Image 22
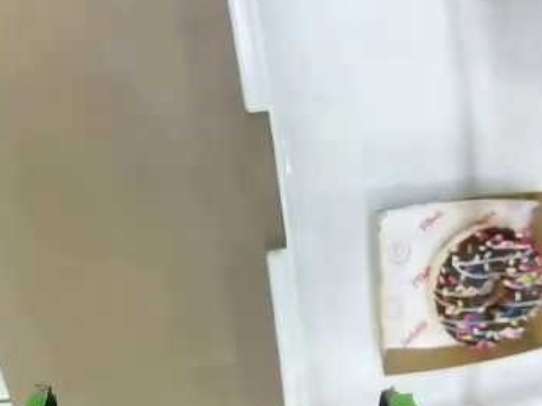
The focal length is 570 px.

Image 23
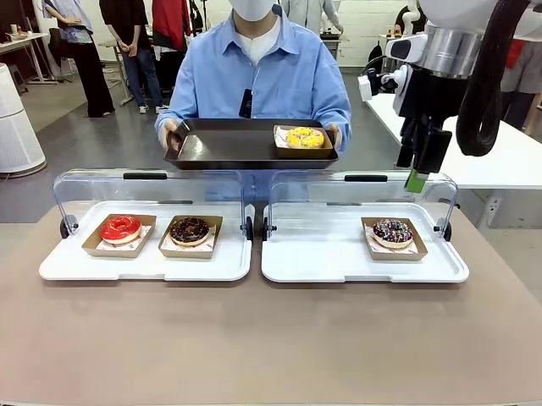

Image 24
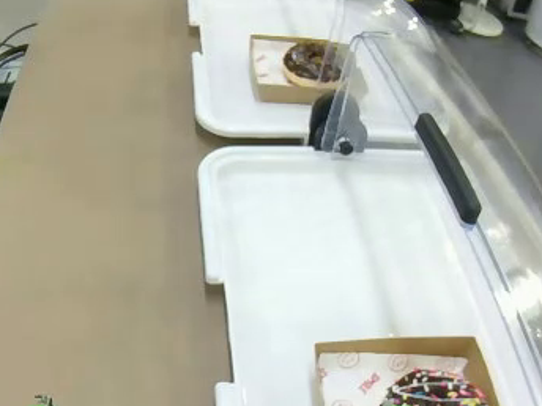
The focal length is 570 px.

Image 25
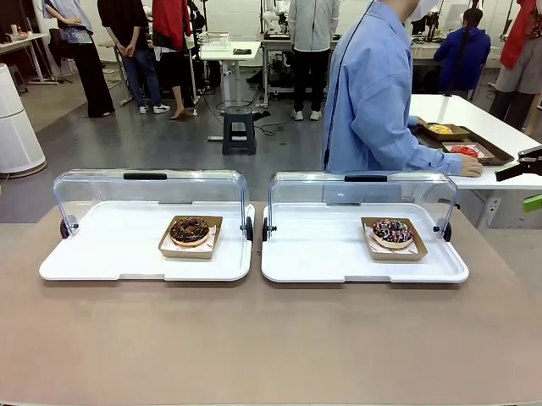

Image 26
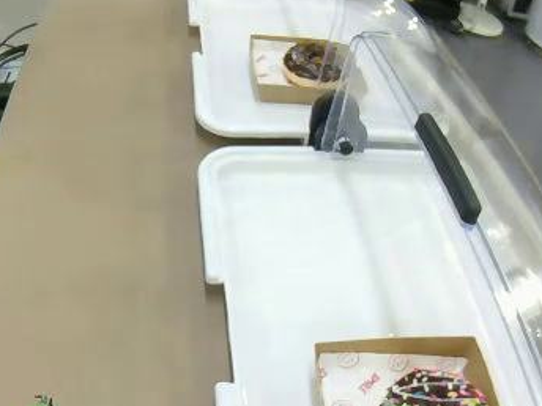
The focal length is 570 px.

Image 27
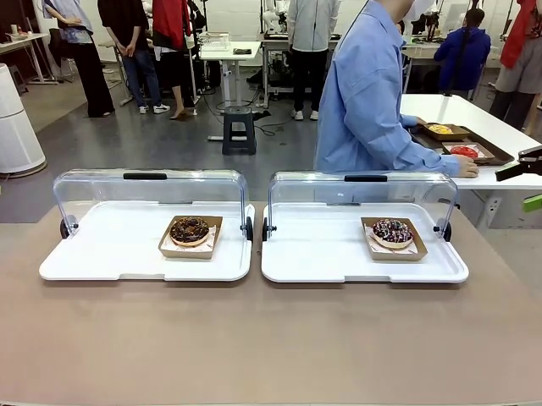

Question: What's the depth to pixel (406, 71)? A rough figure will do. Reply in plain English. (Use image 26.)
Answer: Depth: 43 cm.

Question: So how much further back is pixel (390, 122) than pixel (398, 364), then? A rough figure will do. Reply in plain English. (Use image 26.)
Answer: About 24 cm.

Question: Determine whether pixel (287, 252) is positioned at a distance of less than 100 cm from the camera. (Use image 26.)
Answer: yes

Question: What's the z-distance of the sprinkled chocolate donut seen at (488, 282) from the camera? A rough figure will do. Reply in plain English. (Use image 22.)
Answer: Close to 40 cm.

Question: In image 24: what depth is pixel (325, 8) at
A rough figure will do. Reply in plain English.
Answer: Close to 94 cm.

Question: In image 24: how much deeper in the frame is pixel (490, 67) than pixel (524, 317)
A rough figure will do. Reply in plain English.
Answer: Around 258 cm, I think.

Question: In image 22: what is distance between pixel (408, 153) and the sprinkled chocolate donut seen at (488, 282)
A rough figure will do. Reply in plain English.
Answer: Estimated: 11 cm.

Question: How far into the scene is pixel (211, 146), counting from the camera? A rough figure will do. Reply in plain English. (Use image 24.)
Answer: Depth: 64 cm.

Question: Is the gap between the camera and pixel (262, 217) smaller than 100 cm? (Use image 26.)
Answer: yes

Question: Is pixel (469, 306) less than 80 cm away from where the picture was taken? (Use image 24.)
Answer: yes

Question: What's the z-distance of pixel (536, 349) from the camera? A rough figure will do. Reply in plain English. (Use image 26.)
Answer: I'd say 27 cm.

